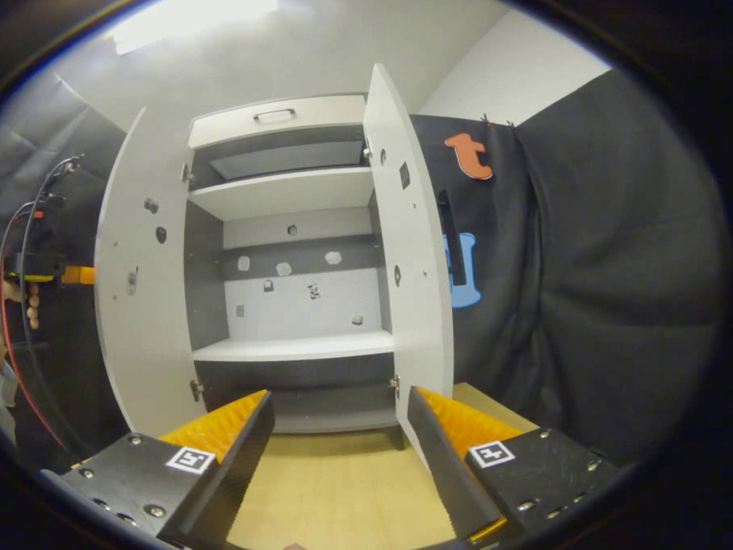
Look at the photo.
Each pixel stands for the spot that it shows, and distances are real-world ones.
Measured point to point, the point at (372, 235) and the point at (134, 295) are 58.7 centimetres apart.
From the viewpoint of this photo, the point at (434, 340) is 25.8 centimetres away.
The photo places the point at (372, 235) at a depth of 70.4 centimetres.
Measured from the camera, the point at (527, 369) is 73.8 centimetres away.
The distance from the camera to the point at (512, 174) exceeds that to the point at (134, 295) by 49.8 centimetres.
Relative to the camera, the point at (193, 371) sits at a depth of 39.8 centimetres.
distance from the point at (527, 369) to the point at (193, 371) is roughly 100.4 centimetres
